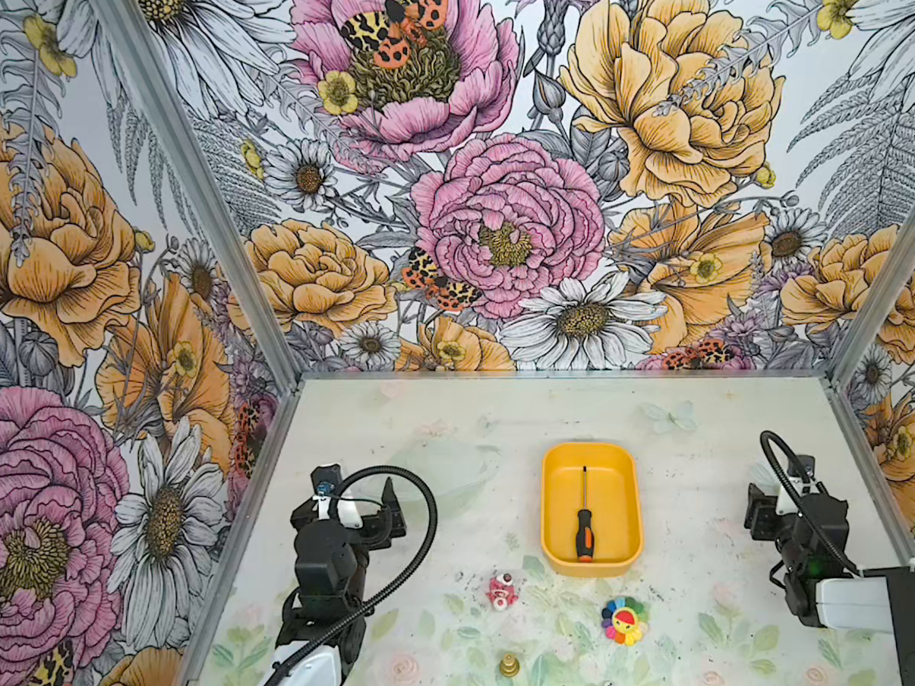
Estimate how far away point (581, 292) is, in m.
1.122
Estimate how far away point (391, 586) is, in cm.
61.7
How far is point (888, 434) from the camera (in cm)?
111.9
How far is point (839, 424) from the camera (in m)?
1.175
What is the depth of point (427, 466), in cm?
108.6
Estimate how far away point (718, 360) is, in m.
1.269
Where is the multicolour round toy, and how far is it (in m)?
(624, 618), 0.881 m
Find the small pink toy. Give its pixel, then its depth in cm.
(502, 594), 87.9 cm
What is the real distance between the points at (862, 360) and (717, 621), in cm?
67.0
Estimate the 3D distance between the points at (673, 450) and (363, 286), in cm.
68.2
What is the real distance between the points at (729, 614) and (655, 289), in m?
0.604
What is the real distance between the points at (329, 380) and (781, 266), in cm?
95.2
